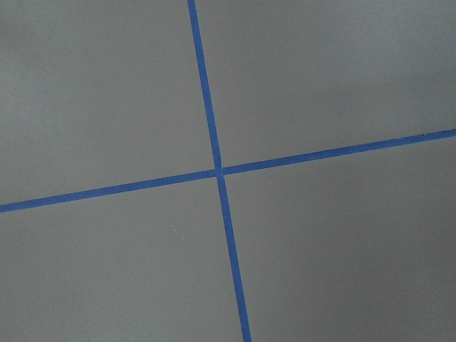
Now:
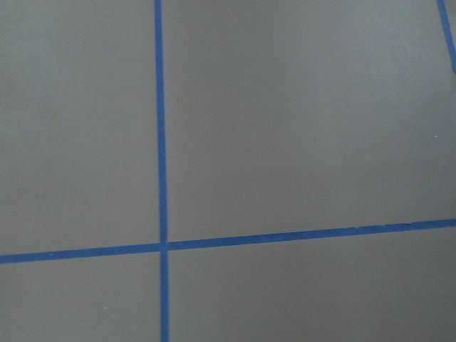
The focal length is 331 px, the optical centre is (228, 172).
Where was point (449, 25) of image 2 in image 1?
out of view
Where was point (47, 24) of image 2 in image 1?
out of view
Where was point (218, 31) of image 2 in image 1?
out of view
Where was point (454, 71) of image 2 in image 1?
out of view
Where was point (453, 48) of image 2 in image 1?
out of view
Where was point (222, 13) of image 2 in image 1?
out of view
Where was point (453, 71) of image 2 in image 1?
out of view
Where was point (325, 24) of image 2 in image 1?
out of view
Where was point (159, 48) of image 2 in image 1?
out of view
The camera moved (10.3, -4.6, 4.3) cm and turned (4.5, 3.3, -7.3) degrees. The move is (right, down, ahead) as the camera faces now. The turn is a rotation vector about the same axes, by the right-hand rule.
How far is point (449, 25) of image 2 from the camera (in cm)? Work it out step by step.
Match in image 1: out of view, so can't triangulate
Depth ~ 45.0 cm
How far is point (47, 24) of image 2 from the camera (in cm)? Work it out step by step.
Match in image 1: out of view, so can't triangulate
Depth ~ 41.3 cm
